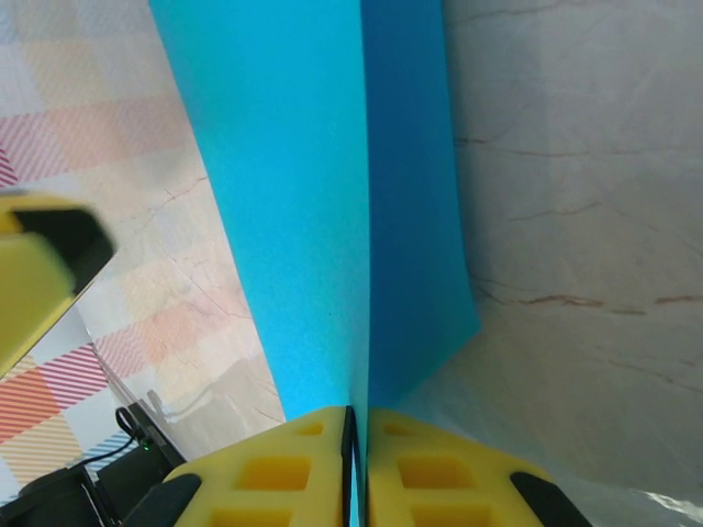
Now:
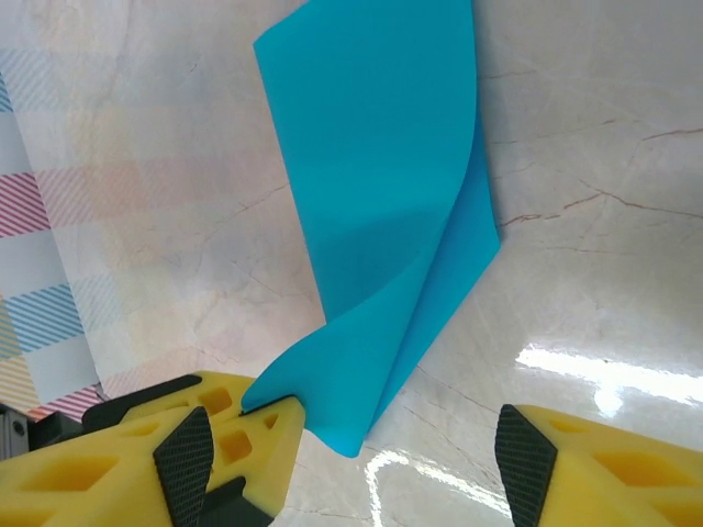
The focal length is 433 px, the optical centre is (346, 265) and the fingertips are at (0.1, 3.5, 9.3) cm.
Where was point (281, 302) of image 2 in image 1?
[228, 320]
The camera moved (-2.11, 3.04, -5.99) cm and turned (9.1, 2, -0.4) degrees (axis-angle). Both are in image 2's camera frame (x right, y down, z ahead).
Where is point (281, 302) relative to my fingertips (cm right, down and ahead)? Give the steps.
Match in image 1: (228, 320)
Lens distortion: small
With the camera's turn undone = (228, 320) rotated by (-9.1, -2, 0.4) degrees = (207, 392)
Shift in y = 392 - 302 = 90 px
Pixels from centre = 392 - 265 = 127 px
Depth = (focal length × move down - pixels from centre × move ahead) / shift = (433 × 3.04 - 127 × (-5.99)) / 90 = (1316.32 - (-760.73)) / 90 = 2077.05 / 90 = 23.1 cm
Right of the camera = (x - centre x) × depth / focal length = (281 - 346) × 23.1 / 433 = -3.5 cm
Down from the camera = (y - centre y) × depth / focal length = (302 - 265) × 23.1 / 433 = 2.0 cm
Offset = (right, down, depth) - fingertips = (-3.5, 2.0, 23.1) - (0.1, 3.5, 9.3) = (-3.6, -1.5, 13.8) cm
If I closed now, would that point be between the fingertips? no
